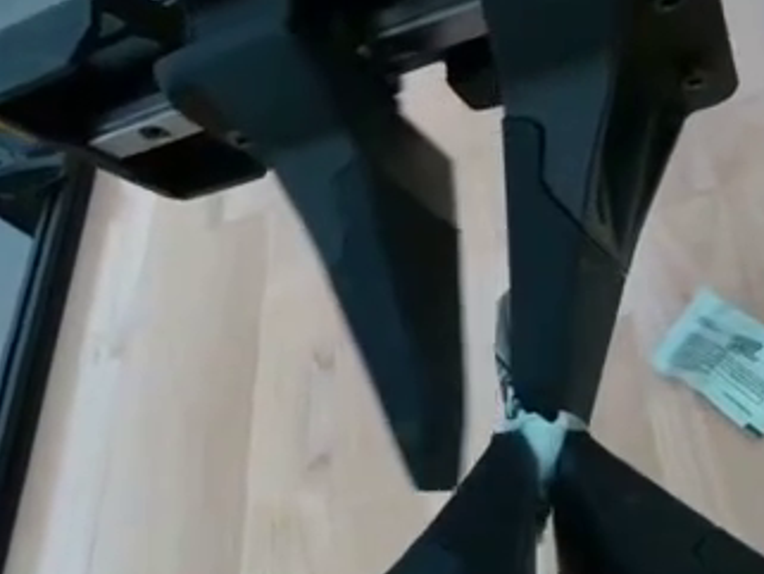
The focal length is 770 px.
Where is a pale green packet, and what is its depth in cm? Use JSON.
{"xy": [724, 351], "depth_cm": 28.3}
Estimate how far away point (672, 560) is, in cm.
6.8
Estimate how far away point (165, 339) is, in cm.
42.7
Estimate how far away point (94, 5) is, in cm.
13.6
